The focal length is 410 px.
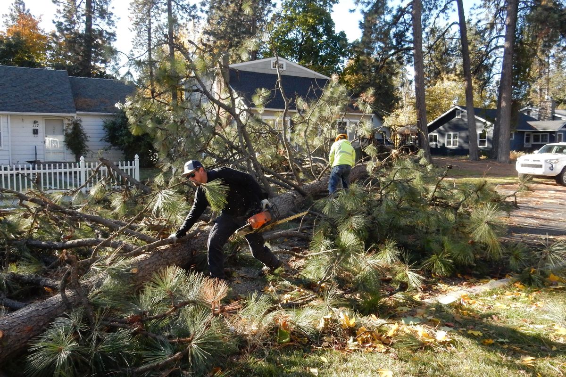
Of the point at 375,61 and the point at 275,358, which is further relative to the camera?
the point at 375,61

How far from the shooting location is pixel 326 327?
3459mm

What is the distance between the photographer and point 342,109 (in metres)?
8.61

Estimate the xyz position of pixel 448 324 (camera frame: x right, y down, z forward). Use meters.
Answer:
(1.44, 1.19, 3.60)

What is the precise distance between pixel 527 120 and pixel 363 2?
85.0 ft

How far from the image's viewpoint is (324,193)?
7.92m

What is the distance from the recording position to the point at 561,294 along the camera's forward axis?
4340 millimetres

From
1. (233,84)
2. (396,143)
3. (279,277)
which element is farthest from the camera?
(233,84)

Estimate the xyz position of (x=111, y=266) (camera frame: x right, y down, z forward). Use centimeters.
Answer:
(-137, 62, 330)

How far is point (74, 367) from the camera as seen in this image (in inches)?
104

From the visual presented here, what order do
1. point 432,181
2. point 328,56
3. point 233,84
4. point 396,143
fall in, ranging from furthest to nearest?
point 328,56
point 233,84
point 396,143
point 432,181

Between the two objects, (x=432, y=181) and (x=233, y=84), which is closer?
(x=432, y=181)

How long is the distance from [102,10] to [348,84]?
60.0ft

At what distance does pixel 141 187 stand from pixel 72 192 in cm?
91

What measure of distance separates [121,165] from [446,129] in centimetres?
3141

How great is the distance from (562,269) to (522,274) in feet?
1.59

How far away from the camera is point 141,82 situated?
629 centimetres

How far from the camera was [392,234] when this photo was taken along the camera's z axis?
17.9 ft

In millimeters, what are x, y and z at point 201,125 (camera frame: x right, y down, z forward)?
(-1350, -1046, 6820)

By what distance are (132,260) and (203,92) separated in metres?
3.33

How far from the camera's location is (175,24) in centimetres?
634

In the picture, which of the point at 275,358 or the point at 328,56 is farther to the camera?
the point at 328,56

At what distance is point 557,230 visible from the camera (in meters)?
7.10
